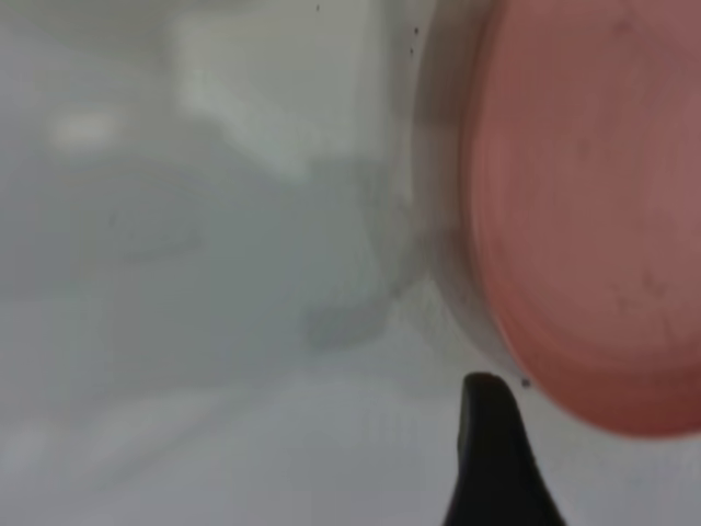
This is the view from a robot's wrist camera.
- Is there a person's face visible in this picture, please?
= No, there isn't.
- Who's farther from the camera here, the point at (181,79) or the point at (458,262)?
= point at (458,262)
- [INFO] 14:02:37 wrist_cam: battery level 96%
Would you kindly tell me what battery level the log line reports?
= The log line reports a battery level of 96%.
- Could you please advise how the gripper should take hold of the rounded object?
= Gently, by its rim.
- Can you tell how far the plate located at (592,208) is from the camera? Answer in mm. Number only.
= 223
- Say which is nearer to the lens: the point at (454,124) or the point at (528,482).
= point at (528,482)
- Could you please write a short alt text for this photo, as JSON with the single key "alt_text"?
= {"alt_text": "Blurry close-up of a rounded pinkish-red object on a pale, shiny surface, with a dark gripper finger at the bottom edge."}
